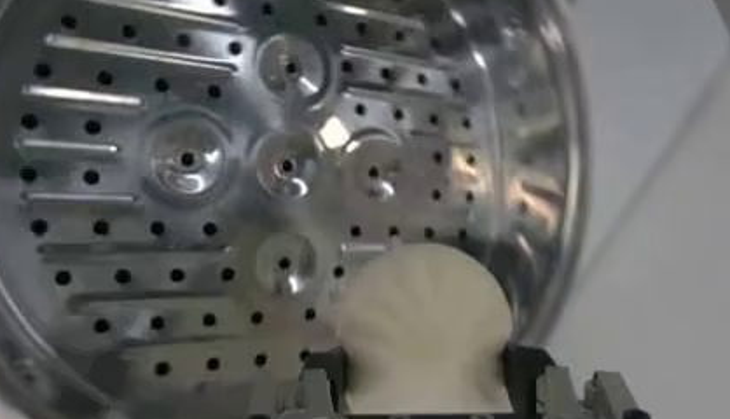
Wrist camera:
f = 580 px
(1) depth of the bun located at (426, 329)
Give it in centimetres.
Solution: Roughly 21 centimetres.
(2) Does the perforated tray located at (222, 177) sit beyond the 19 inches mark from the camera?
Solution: No.
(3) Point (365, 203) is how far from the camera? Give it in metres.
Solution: 0.33 metres, roughly.
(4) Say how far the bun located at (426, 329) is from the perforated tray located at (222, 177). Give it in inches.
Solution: That's roughly 5 inches.
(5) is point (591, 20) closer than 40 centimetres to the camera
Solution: No.
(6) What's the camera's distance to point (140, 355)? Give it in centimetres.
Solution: Estimated at 28 centimetres.
